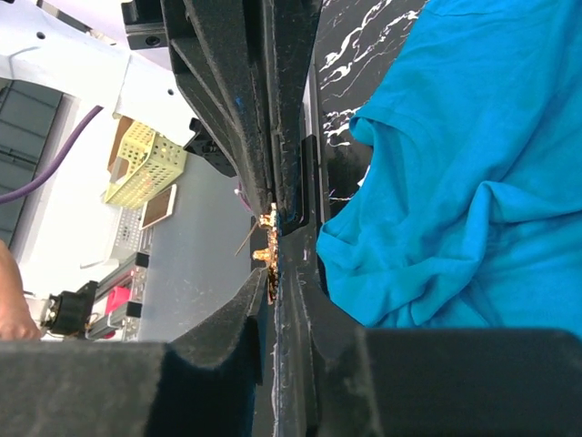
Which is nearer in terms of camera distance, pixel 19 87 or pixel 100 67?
pixel 100 67

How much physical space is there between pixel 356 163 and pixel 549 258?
0.219m

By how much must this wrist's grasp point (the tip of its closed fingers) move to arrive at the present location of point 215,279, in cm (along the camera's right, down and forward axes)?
(-10.4, 7.2, 44.2)

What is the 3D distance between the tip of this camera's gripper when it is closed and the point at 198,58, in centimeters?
8.5

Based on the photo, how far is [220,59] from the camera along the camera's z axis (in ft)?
0.405

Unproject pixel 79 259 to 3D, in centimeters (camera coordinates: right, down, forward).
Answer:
(-71.3, 13.9, 130.7)

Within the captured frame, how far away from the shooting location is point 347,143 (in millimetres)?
452

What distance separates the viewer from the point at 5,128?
6.884ft

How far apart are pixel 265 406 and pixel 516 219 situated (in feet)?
1.006

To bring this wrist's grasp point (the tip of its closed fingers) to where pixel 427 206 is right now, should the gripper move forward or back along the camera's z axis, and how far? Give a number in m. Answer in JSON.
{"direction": "forward", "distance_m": 0.141}

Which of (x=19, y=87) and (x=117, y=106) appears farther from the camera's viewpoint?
(x=19, y=87)

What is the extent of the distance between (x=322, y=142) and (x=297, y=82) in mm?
362

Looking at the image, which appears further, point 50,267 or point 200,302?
point 50,267

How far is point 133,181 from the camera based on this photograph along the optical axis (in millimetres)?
864

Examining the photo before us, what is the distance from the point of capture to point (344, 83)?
1.624 feet

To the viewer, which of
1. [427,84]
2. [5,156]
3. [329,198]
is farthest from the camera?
[5,156]

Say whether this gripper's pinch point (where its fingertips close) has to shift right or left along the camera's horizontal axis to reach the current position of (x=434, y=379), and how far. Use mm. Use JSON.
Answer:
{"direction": "right", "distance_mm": 22}

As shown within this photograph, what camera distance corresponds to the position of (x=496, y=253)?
27.1 centimetres

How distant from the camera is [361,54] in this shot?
485 millimetres

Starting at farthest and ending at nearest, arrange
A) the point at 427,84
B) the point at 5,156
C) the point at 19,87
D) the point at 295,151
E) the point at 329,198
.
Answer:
1. the point at 19,87
2. the point at 5,156
3. the point at 329,198
4. the point at 427,84
5. the point at 295,151

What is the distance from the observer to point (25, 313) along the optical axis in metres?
0.882

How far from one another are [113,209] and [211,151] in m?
0.921

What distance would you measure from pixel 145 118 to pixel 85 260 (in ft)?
3.285

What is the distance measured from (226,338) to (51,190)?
7.261ft

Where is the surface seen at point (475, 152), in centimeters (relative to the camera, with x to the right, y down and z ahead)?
(13.0, -4.7, 28.1)

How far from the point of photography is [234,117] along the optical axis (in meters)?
0.135

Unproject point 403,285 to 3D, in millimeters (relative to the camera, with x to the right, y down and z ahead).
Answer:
(75, 45, 265)
